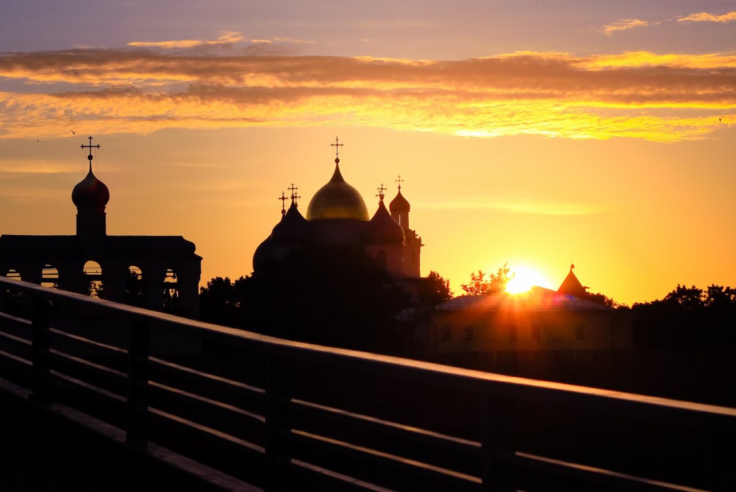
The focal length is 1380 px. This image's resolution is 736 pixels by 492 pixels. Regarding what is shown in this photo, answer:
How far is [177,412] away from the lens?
52846mm

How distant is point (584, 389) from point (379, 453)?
1.58m

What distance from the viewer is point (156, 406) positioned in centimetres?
5256

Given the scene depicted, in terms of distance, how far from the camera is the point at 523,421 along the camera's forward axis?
59.1 metres

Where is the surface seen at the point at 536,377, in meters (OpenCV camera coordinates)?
(8.45, 6.60, 70.05)

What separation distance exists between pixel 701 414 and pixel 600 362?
67960mm

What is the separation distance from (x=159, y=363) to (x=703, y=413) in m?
5.14

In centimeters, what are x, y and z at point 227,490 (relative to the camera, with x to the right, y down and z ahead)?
(-77, 134, 759)

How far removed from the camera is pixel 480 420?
5.45 meters

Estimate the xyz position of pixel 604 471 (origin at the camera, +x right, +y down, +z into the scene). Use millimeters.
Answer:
(846, 805, 4997)

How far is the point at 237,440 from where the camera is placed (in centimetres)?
797

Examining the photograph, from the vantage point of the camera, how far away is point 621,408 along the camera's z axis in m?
4.61

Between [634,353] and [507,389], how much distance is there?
67559 millimetres

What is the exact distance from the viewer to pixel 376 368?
6183 millimetres

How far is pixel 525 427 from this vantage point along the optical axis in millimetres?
59532

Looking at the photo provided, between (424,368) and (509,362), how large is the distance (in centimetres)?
6535

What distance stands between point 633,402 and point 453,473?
136 cm

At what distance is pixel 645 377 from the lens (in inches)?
2810
